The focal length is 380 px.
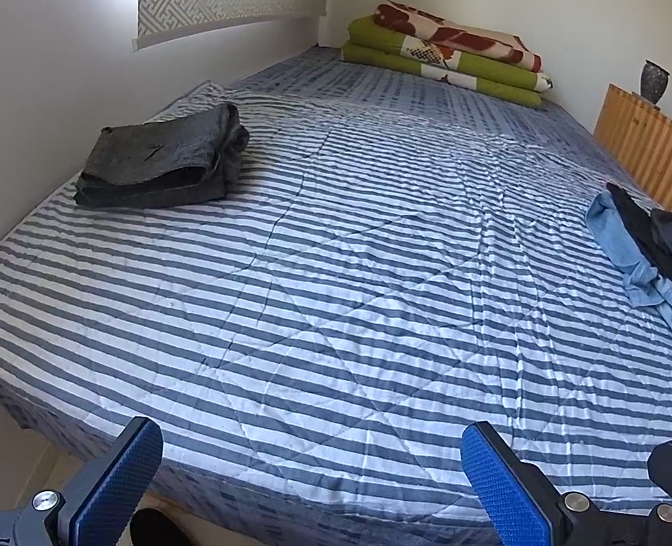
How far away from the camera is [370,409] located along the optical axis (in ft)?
1.06

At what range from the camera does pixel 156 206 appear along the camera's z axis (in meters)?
0.55

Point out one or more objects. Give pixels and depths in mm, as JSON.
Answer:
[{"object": "striped bedspread", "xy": [341, 274], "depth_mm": 456}]

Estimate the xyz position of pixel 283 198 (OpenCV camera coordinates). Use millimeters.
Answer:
(-81, -116, 577)

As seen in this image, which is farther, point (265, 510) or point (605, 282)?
point (605, 282)

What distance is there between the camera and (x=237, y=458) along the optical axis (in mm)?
277

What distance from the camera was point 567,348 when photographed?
0.40 meters

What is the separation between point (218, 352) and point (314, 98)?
2.962 feet

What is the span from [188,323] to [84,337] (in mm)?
131

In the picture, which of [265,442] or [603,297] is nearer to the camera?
[265,442]

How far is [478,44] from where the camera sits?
4.288ft

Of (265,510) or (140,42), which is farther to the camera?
(140,42)

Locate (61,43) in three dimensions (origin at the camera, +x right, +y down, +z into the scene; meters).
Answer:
(-0.485, -0.442, 0.457)

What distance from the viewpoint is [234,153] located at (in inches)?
22.52

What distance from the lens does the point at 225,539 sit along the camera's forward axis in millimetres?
599

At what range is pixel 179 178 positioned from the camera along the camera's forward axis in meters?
0.52

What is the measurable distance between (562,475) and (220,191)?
576 mm

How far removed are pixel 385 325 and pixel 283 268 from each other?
0.476 ft
